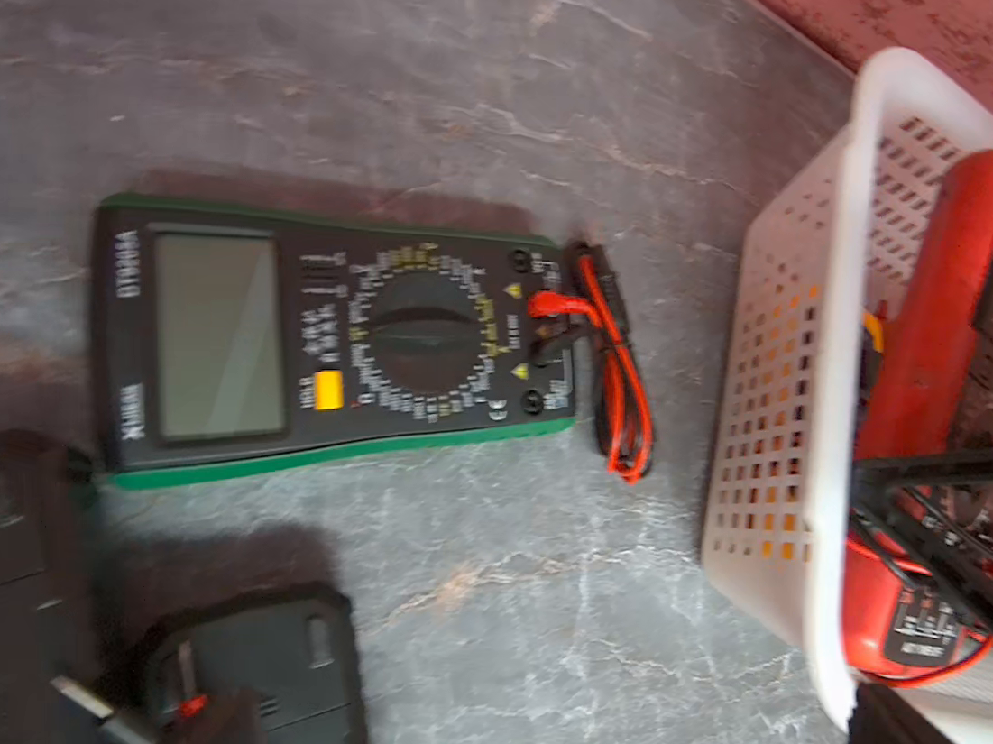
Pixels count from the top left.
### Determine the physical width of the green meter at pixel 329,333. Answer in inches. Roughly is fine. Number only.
3

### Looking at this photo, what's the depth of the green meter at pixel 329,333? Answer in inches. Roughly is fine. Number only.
8

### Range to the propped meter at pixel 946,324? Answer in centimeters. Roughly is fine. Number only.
22

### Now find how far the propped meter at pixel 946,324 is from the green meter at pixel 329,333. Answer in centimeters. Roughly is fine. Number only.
22

